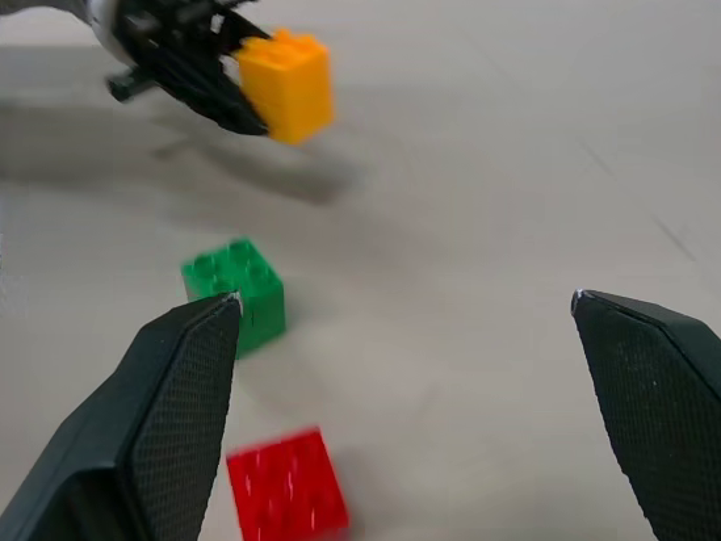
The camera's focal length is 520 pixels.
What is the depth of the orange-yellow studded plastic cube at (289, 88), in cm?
23.7
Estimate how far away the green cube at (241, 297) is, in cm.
22.1
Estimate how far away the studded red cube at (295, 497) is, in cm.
14.7
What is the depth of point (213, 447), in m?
0.08
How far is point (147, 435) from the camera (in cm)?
6.0
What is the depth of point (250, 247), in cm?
21.9
